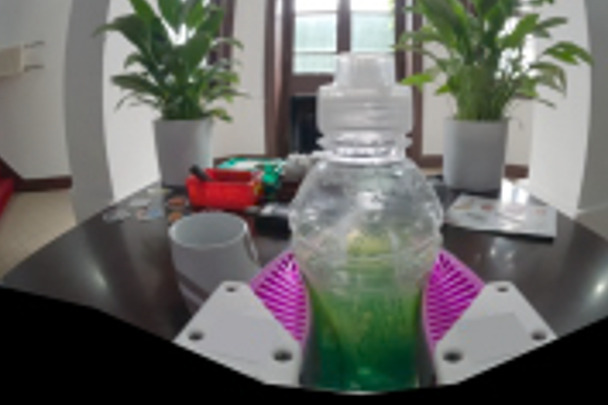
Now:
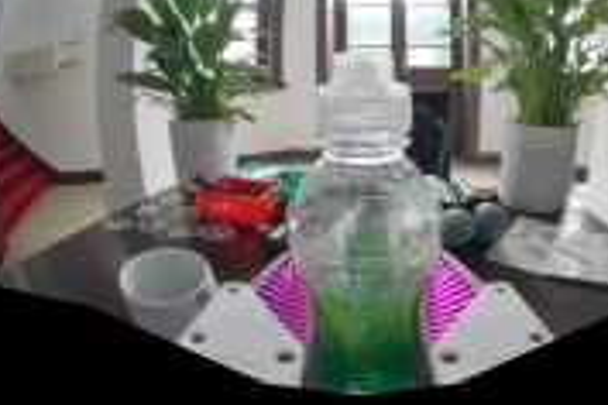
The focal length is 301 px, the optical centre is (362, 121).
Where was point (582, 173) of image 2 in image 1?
[525, 172]
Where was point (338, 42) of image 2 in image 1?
[285, 50]
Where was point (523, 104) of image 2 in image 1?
[462, 104]
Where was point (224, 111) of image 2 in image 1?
[205, 112]
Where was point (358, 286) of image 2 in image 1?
moved
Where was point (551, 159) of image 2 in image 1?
[485, 147]
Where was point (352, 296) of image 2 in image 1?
moved
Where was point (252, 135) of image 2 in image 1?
hidden
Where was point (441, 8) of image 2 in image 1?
[386, 17]
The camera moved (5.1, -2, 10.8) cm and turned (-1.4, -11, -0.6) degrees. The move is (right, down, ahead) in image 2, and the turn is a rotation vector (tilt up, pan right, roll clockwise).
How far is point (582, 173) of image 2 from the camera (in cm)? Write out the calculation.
In image 1: (525, 172)
Lens distortion: too large to triangulate
Estimated depth ≈ 263.4 cm
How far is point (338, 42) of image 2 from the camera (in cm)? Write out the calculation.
In image 1: (285, 50)
Lens distortion: small
Without the rotation = (285, 50) rotated by (1.4, 11, 0.6) degrees = (345, 44)
Parallax in x = 345 - 338 = 7 px, too small to triangulate
Estimated depth ≈ 370.4 cm
